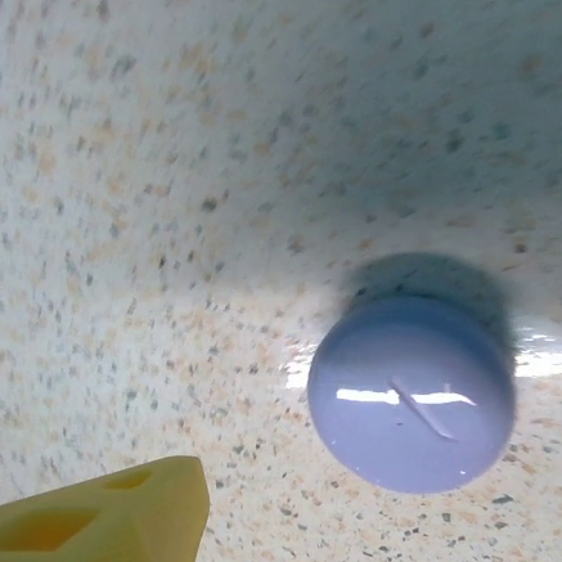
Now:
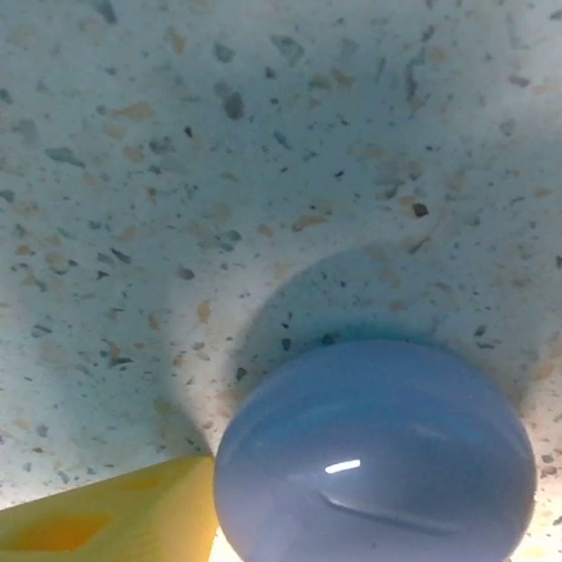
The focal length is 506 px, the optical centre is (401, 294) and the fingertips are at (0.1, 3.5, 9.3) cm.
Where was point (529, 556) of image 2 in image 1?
[463, 518]
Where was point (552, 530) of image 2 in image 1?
[489, 506]
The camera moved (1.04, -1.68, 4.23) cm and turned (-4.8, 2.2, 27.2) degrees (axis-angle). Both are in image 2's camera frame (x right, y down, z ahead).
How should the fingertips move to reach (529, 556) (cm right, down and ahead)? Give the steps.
Same point in image 1: (463, 518)
Lens distortion: small
Corrected for the turn = (463, 518) rotated by (4.8, -2.2, -27.2) degrees = (525, 423)
Shift in y = 423 - 556 = -133 px
Pixels from centre = 423 - 294 = 129 px
Depth = (focal length × move down - pixels from centre × move ahead) / shift = (506 × (-1.68) - 129 × 4.23) / (-133) = (-850.08 - 545.67) / (-133) = -1395.75 / (-133) = 10.5 cm
Right of the camera = (x - centre x) × depth / focal length = (529 - 401) × 10.5 / 506 = 2.7 cm
Down from the camera = (y - centre y) × depth / focal length = (556 - 294) × 10.5 / 506 = 5.4 cm
Offset = (right, down, depth) - fingertips = (2.7, 5.4, 10.5) - (0.1, 3.5, 9.3) = (2.6, 1.9, 1.2) cm
Would the fingertips close on that exact spot? no
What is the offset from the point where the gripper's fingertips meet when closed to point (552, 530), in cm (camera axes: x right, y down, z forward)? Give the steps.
Same point in image 1: (489, 506)
Lens distortion: small
Corrected for the turn = (489, 506) rotated by (4.8, -2.2, -27.2) degrees = (542, 401)
Shift in y = 401 - 530 = -129 px
Pixels from centre = 401 - 294 = 107 px
Depth = (focal length × move down - pixels from centre × move ahead) / shift = (506 × (-1.68) - 107 × 4.23) / (-129) = (-850.08 - 452.61) / (-129) = -1302.69 / (-129) = 10.1 cm
Right of the camera = (x - centre x) × depth / focal length = (552 - 401) × 10.1 / 506 = 3.0 cm
Down from the camera = (y - centre y) × depth / focal length = (530 - 294) × 10.1 / 506 = 4.7 cm
Offset = (right, down, depth) - fingertips = (3.0, 4.7, 10.1) - (0.1, 3.5, 9.3) = (2.9, 1.2, 0.8) cm
Would the fingertips close on that exact spot? maybe
